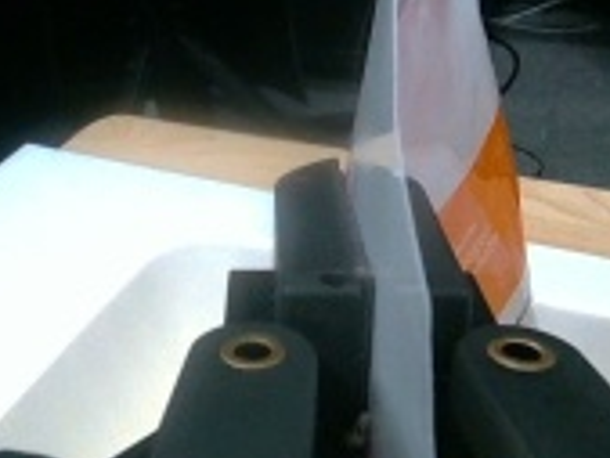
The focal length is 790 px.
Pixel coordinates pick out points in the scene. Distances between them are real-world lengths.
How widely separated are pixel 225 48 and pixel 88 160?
43.72 inches

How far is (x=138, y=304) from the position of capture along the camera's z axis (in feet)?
0.89

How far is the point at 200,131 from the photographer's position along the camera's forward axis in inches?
21.89

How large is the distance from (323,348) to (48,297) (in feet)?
1.20

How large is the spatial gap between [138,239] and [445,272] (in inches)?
14.88

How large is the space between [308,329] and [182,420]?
2.2 cm

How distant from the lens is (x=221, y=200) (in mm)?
465

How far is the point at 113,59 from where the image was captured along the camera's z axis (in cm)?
139.8

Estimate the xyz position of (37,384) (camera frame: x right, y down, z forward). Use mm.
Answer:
(-82, 47, 238)

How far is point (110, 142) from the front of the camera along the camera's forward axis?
56.6cm

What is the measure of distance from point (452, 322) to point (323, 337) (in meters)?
0.01

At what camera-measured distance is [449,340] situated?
8.3 centimetres

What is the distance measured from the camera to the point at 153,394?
0.914 ft

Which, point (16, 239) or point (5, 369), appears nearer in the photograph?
point (5, 369)

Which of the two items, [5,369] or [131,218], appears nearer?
[5,369]

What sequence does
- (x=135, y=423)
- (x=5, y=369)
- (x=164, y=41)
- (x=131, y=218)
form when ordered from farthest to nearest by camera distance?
1. (x=164, y=41)
2. (x=131, y=218)
3. (x=5, y=369)
4. (x=135, y=423)

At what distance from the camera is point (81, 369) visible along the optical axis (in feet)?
0.83

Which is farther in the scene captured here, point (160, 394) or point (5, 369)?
point (5, 369)

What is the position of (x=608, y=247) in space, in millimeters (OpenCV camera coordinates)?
(150, 9, 400)

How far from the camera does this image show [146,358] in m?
0.28

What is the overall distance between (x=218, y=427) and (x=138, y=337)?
0.22 m

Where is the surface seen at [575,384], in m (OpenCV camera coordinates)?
(0.023, 0.013, 0.070)

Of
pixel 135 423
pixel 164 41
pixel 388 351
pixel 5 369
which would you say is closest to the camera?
pixel 388 351
